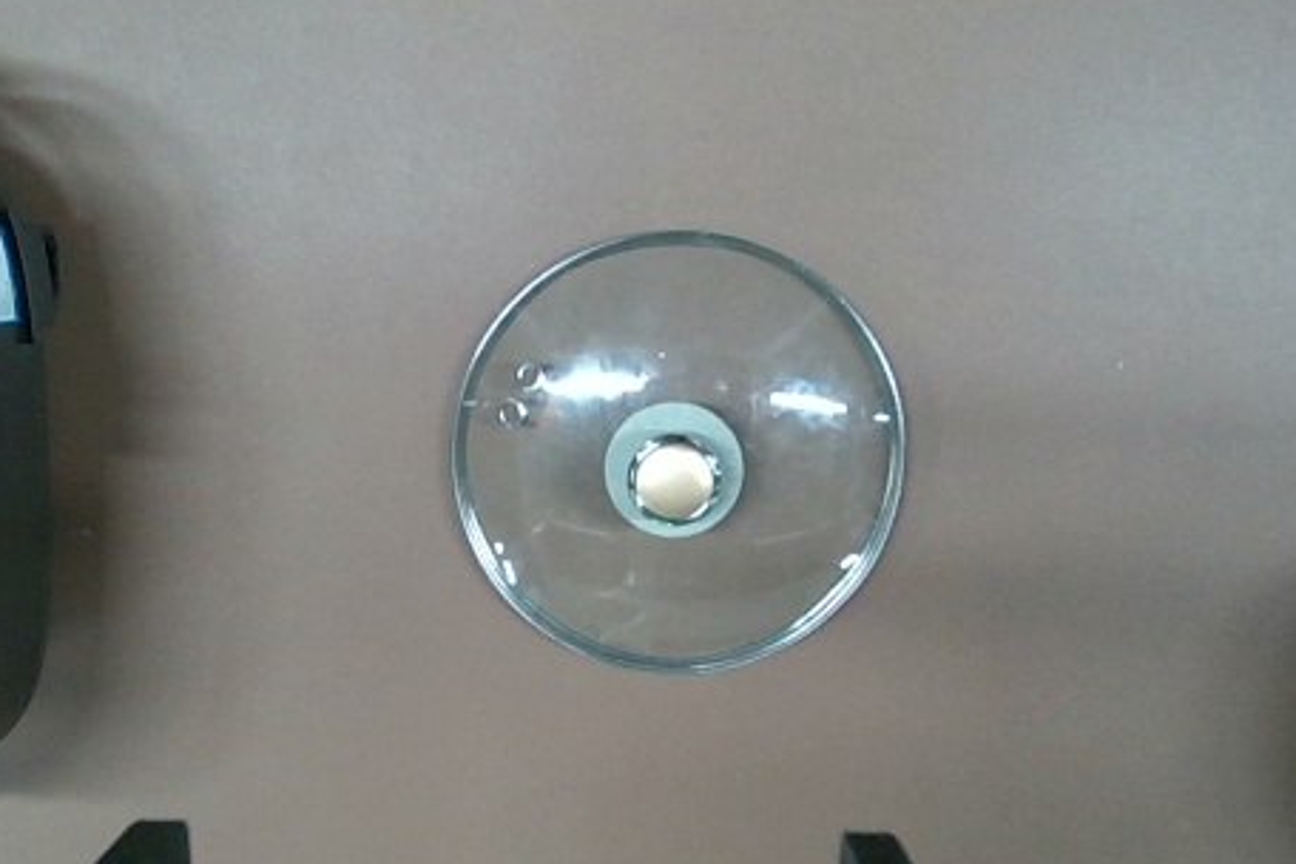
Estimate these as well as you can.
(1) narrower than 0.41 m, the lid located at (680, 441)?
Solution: yes
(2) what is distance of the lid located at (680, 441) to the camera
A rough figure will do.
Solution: 0.55 m
